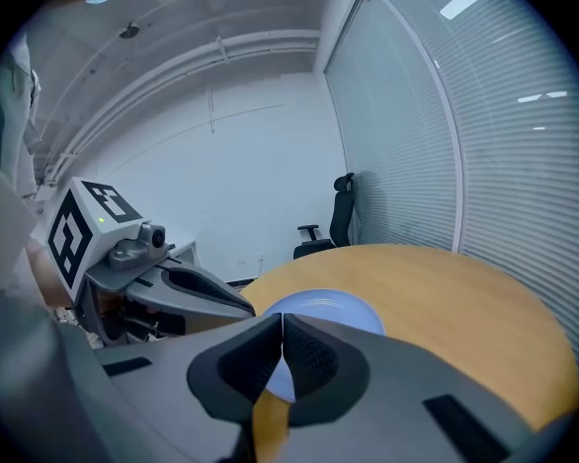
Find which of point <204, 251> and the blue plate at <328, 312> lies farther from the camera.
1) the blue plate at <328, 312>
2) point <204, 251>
2)
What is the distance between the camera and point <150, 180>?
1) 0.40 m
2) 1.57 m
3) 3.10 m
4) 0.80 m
2)
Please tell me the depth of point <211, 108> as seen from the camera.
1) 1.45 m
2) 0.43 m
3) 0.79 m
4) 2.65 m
1)
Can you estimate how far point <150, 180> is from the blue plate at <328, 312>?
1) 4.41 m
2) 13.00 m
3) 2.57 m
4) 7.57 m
3)
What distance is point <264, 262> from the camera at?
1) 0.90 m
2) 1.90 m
2)
